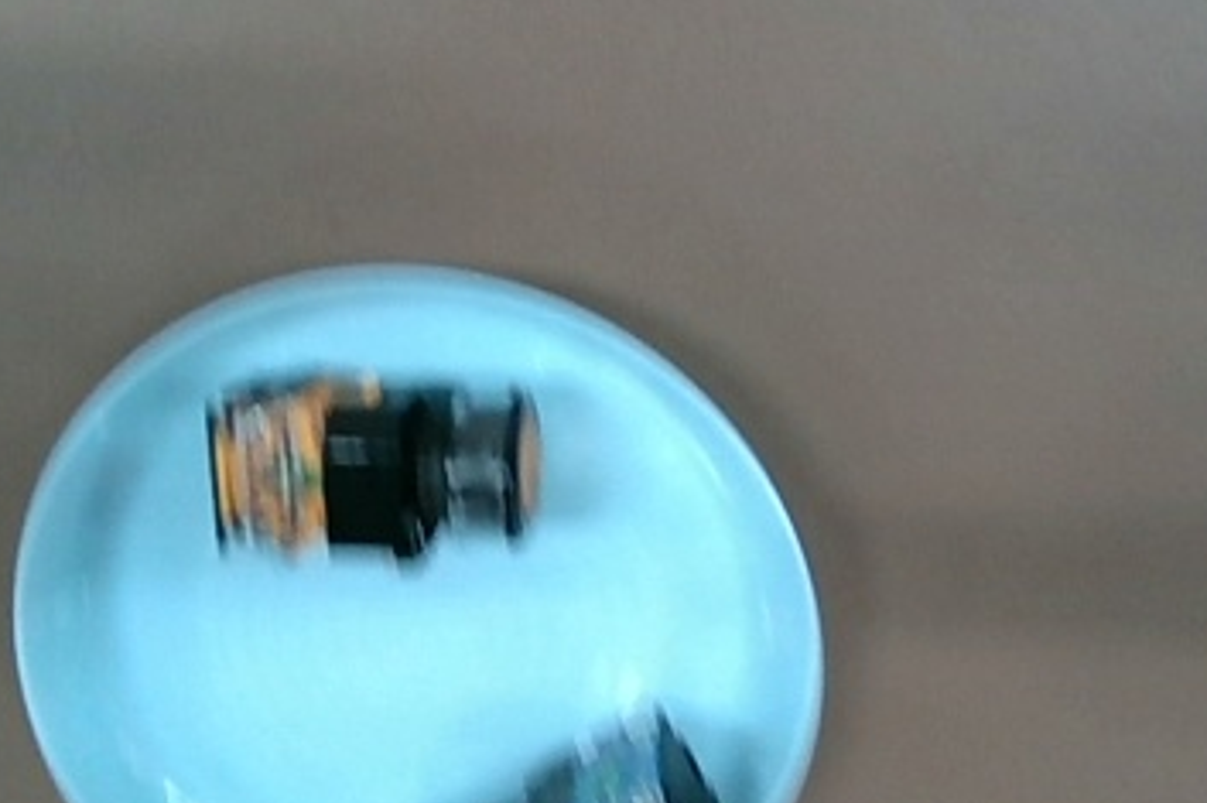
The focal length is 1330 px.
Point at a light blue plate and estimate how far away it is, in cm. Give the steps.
Pixel: (254, 719)
Edge pixels: (50, 760), (766, 480)
Size in the image = sqrt((766 - 50)^2 + (760 - 480)^2) = 769 px
Physical size ≈ 18.2 cm
Depth = focal length * physical size / size in the image = 1330 * 18.2 / 769 = 31.5 cm
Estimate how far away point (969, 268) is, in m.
0.292
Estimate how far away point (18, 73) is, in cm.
28.7
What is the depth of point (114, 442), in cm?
29.7
